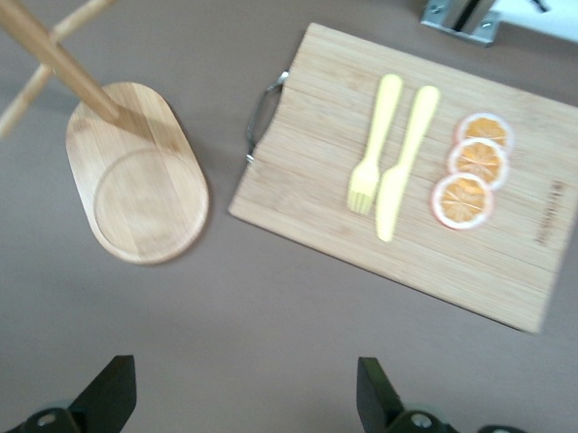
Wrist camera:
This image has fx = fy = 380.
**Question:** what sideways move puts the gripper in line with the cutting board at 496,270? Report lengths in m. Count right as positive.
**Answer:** 0.236

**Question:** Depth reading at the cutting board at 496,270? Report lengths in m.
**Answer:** 0.373

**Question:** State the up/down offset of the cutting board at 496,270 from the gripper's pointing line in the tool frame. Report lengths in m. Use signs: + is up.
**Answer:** 0.010

